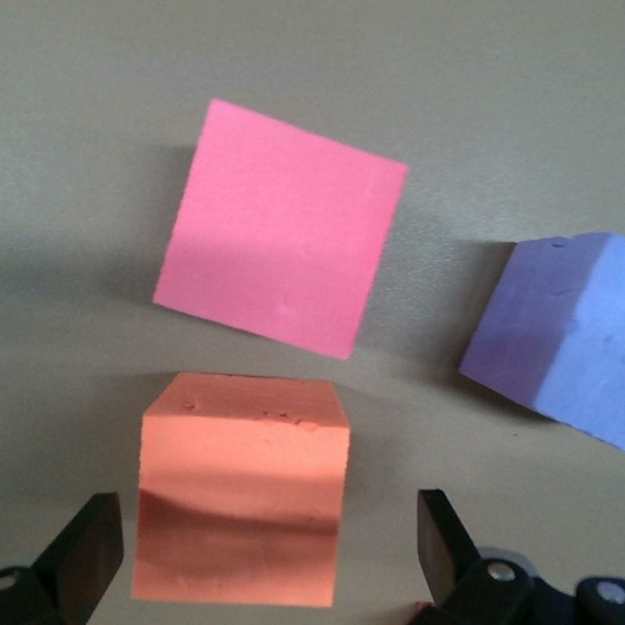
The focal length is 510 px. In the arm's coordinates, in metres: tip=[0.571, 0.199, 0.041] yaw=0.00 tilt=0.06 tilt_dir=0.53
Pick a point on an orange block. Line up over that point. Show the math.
Orange block: pixel (241, 501)
Spot straight below the gripper: (270, 498)
Error right in the picture ≈ -0.008 m
Error up in the picture ≈ 0.007 m
Picture right, in the arm's axes = (cos(yaw), sin(yaw)) = (cos(0.00), sin(0.00)) = (1.000, 0.000)
Picture up, in the arm's axes = (-sin(yaw), cos(yaw)) = (0.000, 1.000)
Move = error right * picture right + error up * picture up = -0.008 * (1.000, 0.000) + 0.007 * (0.000, 1.000) = (-0.008, 0.007) m
Target = tip + move = (0.571, 0.199) + (-0.008, 0.007) = (0.563, 0.206) m
Distance to move = sqrt((-0.008)^2 + 0.007^2) = 0.011 m
Already lined up (within 0.02 m)? 0.011 < 0.02, so yes
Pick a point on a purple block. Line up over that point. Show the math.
Purple block: pixel (594, 345)
Spot straight below the gripper: (270, 498)
Error right in the picture ≈ 0.101 m
Error up in the picture ≈ 0.050 m
Picture right, in the arm's axes = (cos(yaw), sin(yaw)) = (cos(0.00), sin(0.00)) = (1.000, 0.000)
Picture up, in the arm's axes = (-sin(yaw), cos(yaw)) = (0.000, 1.000)
Move = error right * picture right + error up * picture up = 0.101 * (1.000, 0.000) + 0.050 * (0.000, 1.000) = (0.101, 0.050) m
Target = tip + move = (0.571, 0.199) + (0.101, 0.050) = (0.672, 0.249) m
Distance to move = sqrt(0.101^2 + 0.050^2) = 0.113 m
Already lined up (within 0.02 m)? 0.113 >= 0.02, so no
